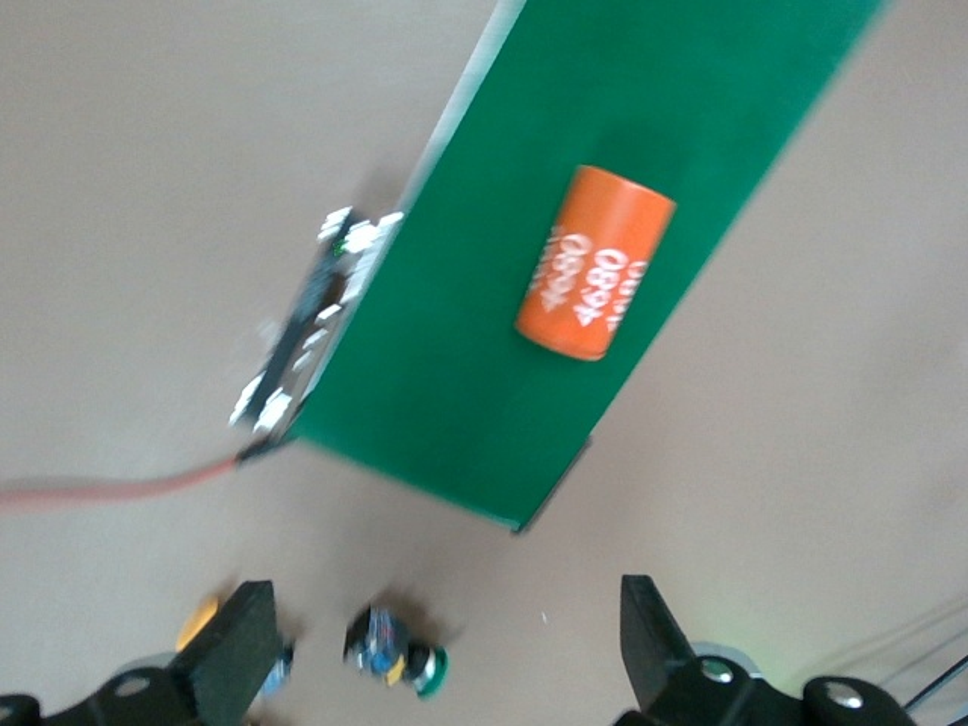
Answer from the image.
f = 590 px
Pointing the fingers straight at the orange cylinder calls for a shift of 0.066 m right and 0.120 m up.
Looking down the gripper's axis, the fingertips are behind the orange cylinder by 0.110 m.
